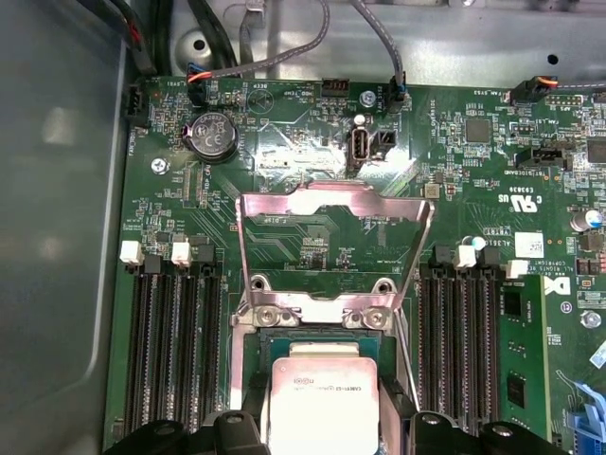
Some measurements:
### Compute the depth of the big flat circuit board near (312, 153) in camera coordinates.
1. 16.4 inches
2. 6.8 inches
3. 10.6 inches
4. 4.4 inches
2.

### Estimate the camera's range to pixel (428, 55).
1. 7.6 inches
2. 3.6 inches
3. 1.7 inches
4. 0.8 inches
1.

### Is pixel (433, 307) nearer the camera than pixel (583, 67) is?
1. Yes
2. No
1.

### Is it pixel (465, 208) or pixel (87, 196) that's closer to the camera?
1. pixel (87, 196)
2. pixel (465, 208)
1.

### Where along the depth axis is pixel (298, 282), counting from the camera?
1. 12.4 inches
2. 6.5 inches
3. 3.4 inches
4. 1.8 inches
2.

